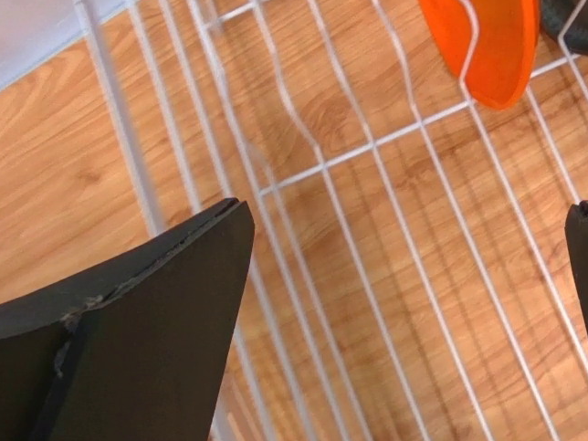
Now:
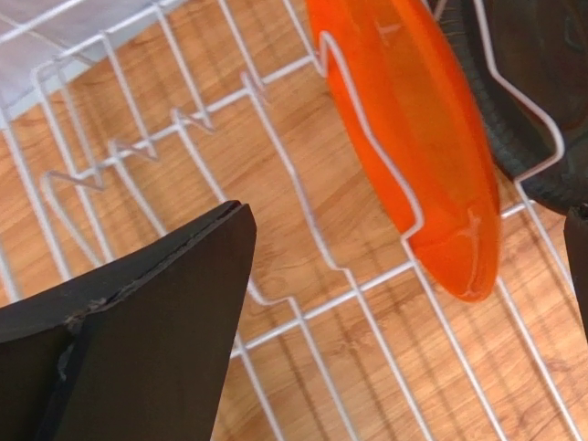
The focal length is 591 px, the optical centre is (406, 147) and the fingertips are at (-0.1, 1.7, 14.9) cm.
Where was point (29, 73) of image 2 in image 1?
out of view
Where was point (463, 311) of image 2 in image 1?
[509, 157]
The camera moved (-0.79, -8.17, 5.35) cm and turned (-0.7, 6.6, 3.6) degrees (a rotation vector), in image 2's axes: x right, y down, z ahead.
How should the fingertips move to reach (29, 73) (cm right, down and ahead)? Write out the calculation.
Match in image 1: out of view, so can't triangulate
Depth by eye ≈ 30.0 cm
Right of the camera ≈ -19.4 cm
Down from the camera ≈ -3.8 cm
From the fingertips = (right, down, depth) − fingertips = (-19.4, -3.8, 30.0) − (-0.1, 1.7, 14.9) = (-19.3, -5.5, 15.1) cm
Is that point where the fingertips would close? no
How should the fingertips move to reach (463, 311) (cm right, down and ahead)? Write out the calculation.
Match in image 1: (509, 157)
Lens distortion: small
Corrected for the turn = (509, 157) rotated by (0.7, -6.6, -3.6) degrees = (440, 145)
Shift in y = 145 − 311 = -166 px
Pixels from centre = 145 − 147 = -2 px
Depth = (focal length × move down − pixels from centre × move ahead) / shift = (591 × (-8.17) − (-2) × 5.35) / (-166) = (-4828.47 − (-10.7)) / (-166) = -4817.77 / (-166) = 29.0 cm
Right of the camera = (x − centre x) × depth / focal length = (463 − 406) × 29.0 / 591 = 2.8 cm
Down from the camera = (y − centre y) × depth / focal length = (311 − 147) × 29.0 / 591 = 8.0 cm
From the fingertips = (right, down, depth) − fingertips = (2.8, 8.0, 29.0) − (-0.1, 1.7, 14.9) = (2.9, 6.3, 14.1) cm
Is that point where the fingertips would close? no
